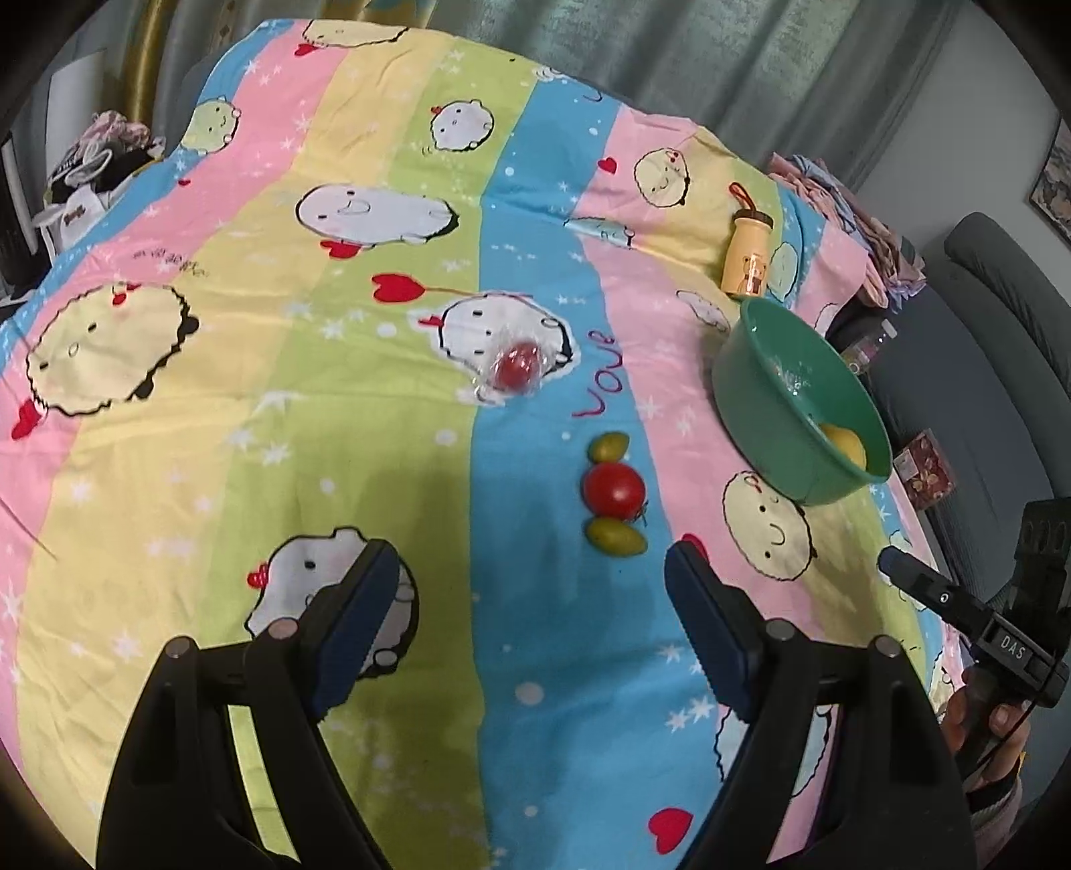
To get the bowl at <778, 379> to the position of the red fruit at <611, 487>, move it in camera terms 12.9 centimetres left, 6.7 centimetres down and 3.8 centimetres back.
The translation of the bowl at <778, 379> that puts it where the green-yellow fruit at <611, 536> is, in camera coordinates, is 13.0 centimetres left, 9.0 centimetres down and 4.7 centimetres back.
